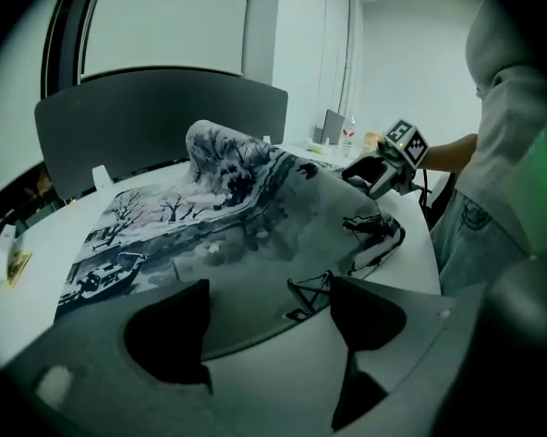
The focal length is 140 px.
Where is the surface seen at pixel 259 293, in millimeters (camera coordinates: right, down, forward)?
(-11, 59, 102)

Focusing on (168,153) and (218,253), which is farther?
(168,153)

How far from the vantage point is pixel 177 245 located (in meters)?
0.12

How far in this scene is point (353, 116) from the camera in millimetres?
1170

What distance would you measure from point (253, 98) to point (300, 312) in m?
0.56

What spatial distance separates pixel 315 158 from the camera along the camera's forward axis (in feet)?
1.70

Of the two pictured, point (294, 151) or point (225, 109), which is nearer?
point (225, 109)

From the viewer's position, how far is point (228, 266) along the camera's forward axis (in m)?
0.12

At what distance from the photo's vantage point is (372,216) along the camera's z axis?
0.13 meters

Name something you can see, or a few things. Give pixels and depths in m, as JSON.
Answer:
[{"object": "grey panel", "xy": [155, 119], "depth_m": 0.219}]

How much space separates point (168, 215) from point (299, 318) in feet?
0.60

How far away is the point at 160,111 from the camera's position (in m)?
0.22

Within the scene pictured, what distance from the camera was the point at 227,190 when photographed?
0.19m

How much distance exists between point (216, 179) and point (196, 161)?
0.06 metres

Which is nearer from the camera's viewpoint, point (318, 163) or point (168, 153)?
point (168, 153)

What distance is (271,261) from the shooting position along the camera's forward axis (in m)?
0.13

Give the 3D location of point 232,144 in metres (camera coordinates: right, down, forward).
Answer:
(-0.052, -0.095, 0.161)

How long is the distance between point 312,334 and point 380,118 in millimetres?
1876
